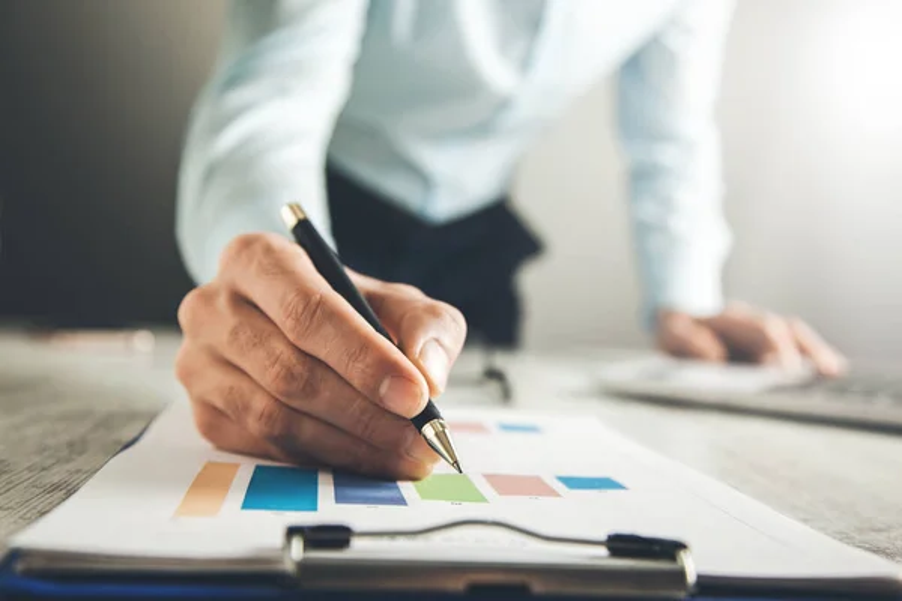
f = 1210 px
**Question:** I want to know how far the black pen at column 360, row 305 is from the camera.
[A] 76.2 centimeters
[B] 161.0 centimeters
[C] 17.1 centimeters
[D] 36.1 centimeters
**Answer:** D

**Question:** What is the depth value of the point at column 391, row 425?
[A] 17.4 centimeters
[B] 33.8 centimeters
[C] 9.0 centimeters
[D] 4.6 centimeters
**Answer:** B

**Question:** How far away from the viewer does the point at column 316, row 323 sit?
[A] 34.3 centimeters
[B] 18.8 centimeters
[C] 62.7 centimeters
[D] 114.6 centimeters
**Answer:** A

**Question:** Is it more than 21 centimeters from the camera to the point at column 242, row 449?
[A] Yes
[B] No
**Answer:** A

